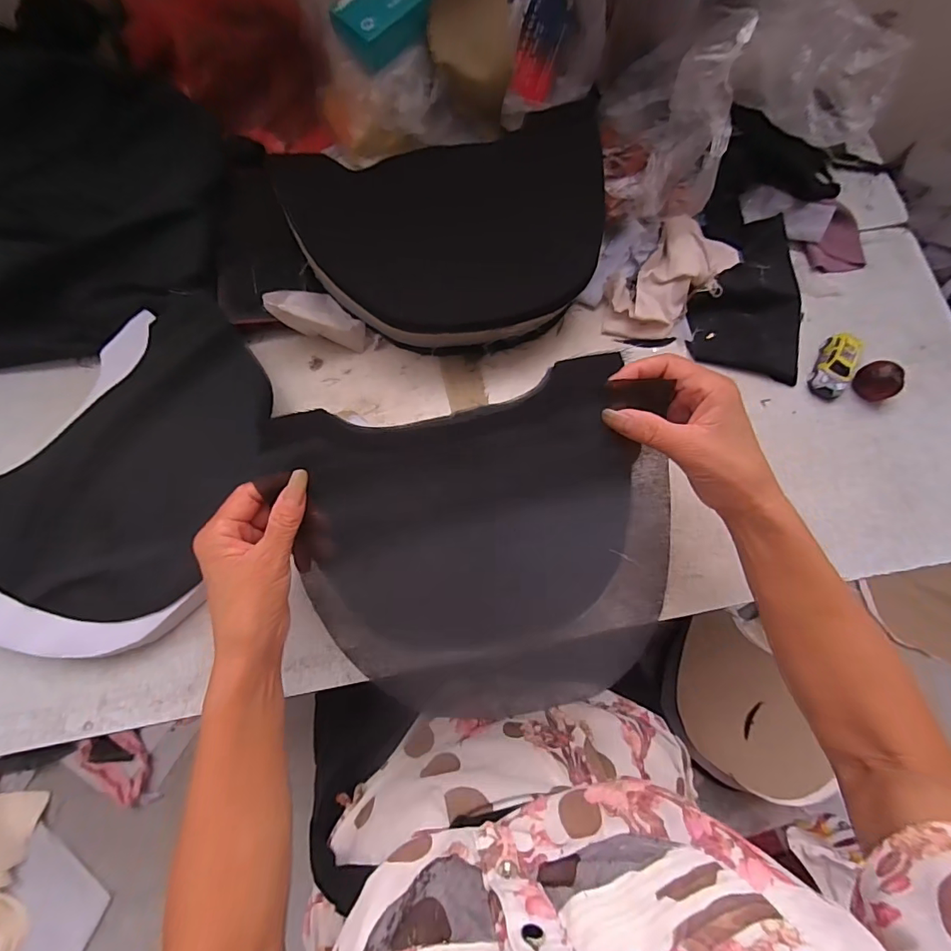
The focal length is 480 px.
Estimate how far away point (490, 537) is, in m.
0.299
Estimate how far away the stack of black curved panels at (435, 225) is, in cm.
43.7
